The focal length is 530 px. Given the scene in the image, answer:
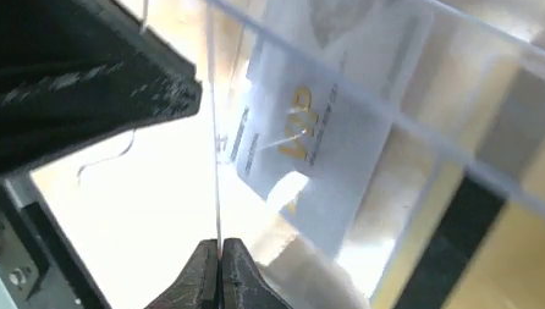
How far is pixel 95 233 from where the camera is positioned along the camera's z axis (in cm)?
32.2

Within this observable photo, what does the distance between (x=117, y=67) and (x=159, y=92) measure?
1.7 cm

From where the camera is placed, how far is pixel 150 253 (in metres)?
0.286

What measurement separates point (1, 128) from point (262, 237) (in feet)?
0.380

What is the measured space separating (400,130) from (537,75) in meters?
0.040

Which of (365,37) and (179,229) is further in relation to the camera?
(179,229)

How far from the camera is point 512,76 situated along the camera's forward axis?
141 millimetres

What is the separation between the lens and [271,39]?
0.185 meters

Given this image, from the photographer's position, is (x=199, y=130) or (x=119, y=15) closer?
(x=119, y=15)

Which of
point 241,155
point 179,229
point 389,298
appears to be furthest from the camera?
point 179,229

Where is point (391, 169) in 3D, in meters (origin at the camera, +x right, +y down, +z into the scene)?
(0.037, 0.005, 0.170)

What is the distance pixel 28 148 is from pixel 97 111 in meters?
0.022

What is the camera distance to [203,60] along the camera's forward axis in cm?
21.2

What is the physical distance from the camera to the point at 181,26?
0.703 feet

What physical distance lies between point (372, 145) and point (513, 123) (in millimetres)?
43

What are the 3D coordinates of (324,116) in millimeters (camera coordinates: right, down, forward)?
(17, -13, 180)

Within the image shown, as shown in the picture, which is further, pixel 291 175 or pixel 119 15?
pixel 291 175

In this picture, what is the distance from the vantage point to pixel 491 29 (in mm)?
141

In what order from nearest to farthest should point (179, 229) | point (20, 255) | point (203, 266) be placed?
1. point (203, 266)
2. point (179, 229)
3. point (20, 255)

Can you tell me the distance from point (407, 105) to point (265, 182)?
69 mm

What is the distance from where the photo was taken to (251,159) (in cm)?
21.0

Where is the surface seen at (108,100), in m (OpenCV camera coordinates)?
(-0.048, -0.016, 0.151)

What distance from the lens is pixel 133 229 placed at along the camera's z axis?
0.289m
